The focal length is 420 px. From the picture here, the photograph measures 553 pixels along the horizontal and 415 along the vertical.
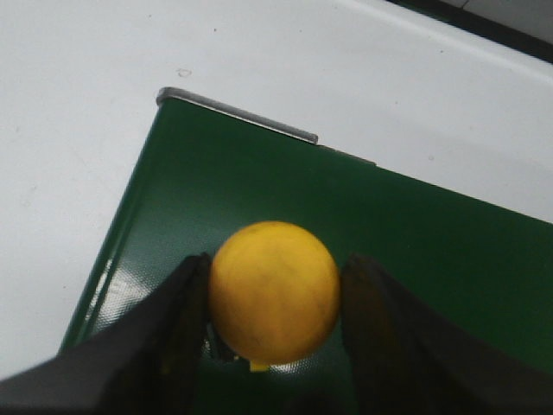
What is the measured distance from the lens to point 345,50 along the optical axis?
31.2cm

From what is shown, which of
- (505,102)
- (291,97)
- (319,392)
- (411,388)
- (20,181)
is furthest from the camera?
(505,102)

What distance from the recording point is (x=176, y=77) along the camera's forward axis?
0.922 ft

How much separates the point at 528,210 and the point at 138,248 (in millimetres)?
268

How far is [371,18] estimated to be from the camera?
0.325 m

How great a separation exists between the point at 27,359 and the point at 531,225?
0.270m

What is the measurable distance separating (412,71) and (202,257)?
254 mm

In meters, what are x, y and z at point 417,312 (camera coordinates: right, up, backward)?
(0.029, -0.026, -0.089)

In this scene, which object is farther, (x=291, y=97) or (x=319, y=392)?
(x=291, y=97)

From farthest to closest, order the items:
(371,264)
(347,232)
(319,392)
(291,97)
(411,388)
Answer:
(291,97), (347,232), (319,392), (371,264), (411,388)

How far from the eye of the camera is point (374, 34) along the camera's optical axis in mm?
321

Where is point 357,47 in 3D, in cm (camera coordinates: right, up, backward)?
(5.9, 10.4, -31.5)

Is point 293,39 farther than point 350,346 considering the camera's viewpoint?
Yes

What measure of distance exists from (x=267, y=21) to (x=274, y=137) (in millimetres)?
138

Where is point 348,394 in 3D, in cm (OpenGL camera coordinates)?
(3.0, -8.7, -18.1)

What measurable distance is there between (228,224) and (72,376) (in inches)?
5.06

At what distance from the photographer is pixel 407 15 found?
33.2 cm

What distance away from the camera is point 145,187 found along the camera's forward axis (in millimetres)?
190

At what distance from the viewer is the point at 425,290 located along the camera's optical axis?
0.201 metres

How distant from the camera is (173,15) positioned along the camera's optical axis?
293 mm

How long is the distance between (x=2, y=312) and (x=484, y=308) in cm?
24.5

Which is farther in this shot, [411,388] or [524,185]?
[524,185]

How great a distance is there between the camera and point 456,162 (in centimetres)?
30.4
